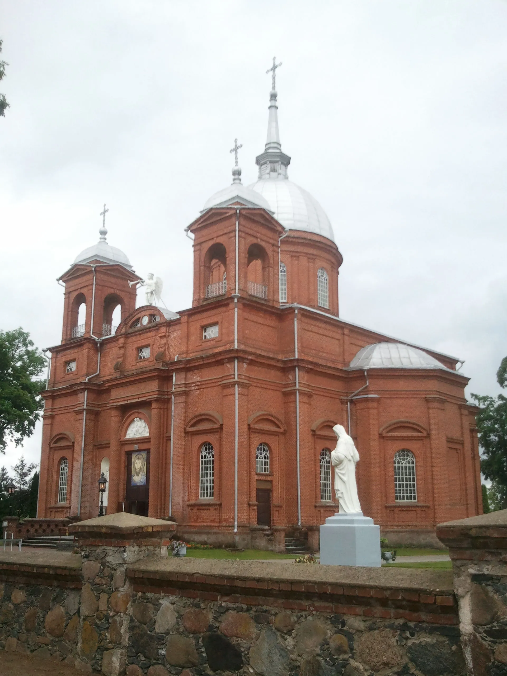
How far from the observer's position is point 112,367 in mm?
33062

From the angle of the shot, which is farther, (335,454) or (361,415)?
(361,415)

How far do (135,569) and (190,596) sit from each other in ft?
2.74

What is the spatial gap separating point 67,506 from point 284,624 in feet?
95.5

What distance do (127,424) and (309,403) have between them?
8.51 metres

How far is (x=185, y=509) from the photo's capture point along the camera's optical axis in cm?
2669

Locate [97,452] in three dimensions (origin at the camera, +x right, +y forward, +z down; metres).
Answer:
(-7.49, 32.91, 5.49)

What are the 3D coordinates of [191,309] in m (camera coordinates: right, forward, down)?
(-2.56, 28.42, -1.20)

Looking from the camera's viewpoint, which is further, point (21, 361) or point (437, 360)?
point (21, 361)

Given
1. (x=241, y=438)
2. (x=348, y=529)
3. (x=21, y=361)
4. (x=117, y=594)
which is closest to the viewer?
(x=117, y=594)

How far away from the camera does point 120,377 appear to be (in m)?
31.4

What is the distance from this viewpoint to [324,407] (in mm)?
29578

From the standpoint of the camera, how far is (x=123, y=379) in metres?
31.2

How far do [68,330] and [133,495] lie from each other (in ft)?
34.7

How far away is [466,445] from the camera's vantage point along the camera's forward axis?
32594mm

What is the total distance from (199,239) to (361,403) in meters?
10.1

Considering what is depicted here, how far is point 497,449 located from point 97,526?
136ft

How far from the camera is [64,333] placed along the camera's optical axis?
36.2 meters

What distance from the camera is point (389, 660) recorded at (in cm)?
509

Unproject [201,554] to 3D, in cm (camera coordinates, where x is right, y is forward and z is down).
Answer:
(-174, 2273, 719)

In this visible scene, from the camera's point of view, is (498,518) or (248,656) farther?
(248,656)

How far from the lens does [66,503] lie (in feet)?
109

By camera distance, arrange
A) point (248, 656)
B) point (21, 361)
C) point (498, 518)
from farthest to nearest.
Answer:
point (21, 361), point (248, 656), point (498, 518)
